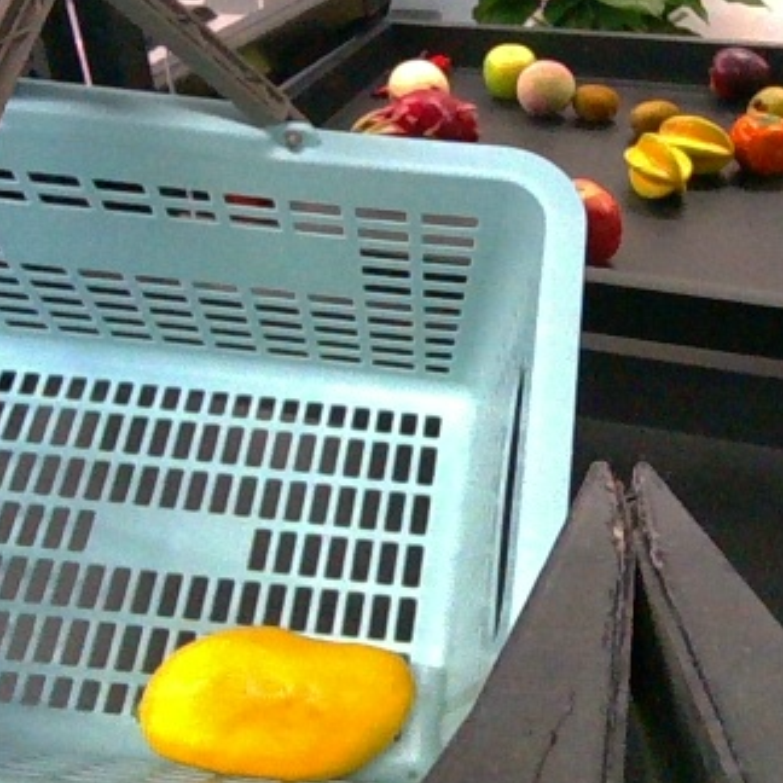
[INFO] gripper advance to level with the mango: 0.202 m.
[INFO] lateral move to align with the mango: 0.118 m to the left.
